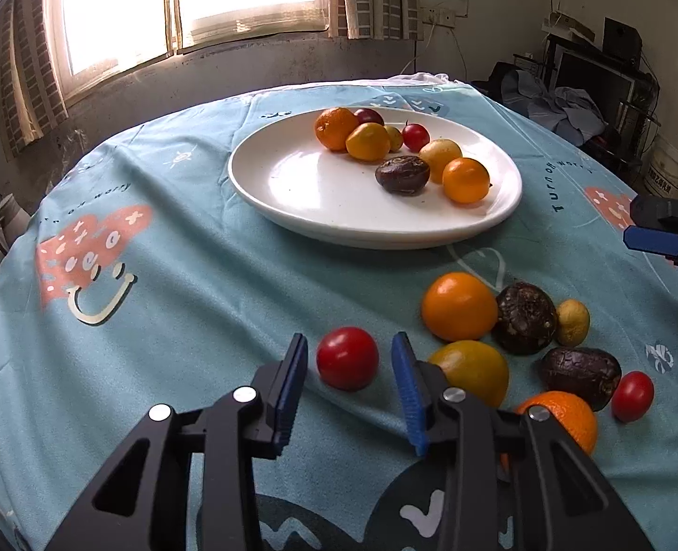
Pixel (133, 346) sits 13.9 cm from the camera.
From the viewpoint of this photo, pixel (260, 152) is 25.5 cm away.
Of pixel (477, 142) and pixel (344, 427), the camera is closer to pixel (344, 427).
Between pixel (569, 393) and pixel (531, 327), the one more in the foreground is pixel (569, 393).
The scene depth at pixel (380, 194) is 22.5 cm.
